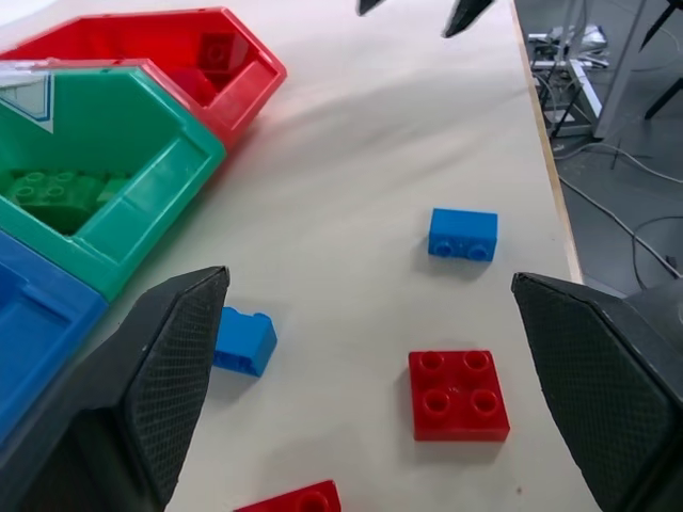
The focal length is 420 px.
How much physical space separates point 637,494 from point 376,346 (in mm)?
117

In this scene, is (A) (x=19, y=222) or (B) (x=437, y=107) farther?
(B) (x=437, y=107)

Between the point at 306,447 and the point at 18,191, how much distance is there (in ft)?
0.757

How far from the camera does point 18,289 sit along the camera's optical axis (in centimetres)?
16.1

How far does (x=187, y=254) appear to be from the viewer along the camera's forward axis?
235mm

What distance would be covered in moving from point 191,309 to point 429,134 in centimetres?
25.4

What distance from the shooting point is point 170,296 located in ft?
0.251

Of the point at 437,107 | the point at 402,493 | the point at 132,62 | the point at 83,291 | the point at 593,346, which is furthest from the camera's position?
the point at 437,107

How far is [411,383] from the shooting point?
0.511ft

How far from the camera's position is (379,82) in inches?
14.41

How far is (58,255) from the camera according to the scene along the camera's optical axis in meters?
0.174

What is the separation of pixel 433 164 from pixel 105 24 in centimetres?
30.6

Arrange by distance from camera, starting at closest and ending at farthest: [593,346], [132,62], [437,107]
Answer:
[593,346] → [132,62] → [437,107]

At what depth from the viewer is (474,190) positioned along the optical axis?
0.806 feet

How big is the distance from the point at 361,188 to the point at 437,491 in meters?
0.174

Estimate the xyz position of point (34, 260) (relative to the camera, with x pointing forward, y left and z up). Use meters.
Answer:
(0.167, 0.123, -0.001)

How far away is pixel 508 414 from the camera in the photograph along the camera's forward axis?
149 mm

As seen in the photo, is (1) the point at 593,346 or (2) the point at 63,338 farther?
(2) the point at 63,338

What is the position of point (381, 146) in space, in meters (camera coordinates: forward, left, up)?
(0.291, -0.028, 0.077)

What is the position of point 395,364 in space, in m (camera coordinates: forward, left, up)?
(0.168, -0.021, -0.043)

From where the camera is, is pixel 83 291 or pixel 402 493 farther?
pixel 83 291

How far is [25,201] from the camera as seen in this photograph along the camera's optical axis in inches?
9.65
